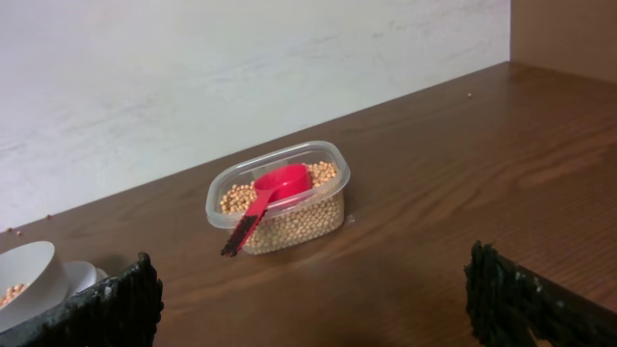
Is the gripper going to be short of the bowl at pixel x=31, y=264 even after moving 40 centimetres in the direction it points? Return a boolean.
False

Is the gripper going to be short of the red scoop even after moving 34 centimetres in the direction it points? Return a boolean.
False

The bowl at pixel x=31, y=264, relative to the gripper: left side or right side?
Left.

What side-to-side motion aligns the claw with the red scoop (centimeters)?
Left by 2.3 centimetres.

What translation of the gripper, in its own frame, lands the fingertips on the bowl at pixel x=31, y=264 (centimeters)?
Left by 30.4 centimetres, down by 16.4 centimetres and forward by 19.5 centimetres.

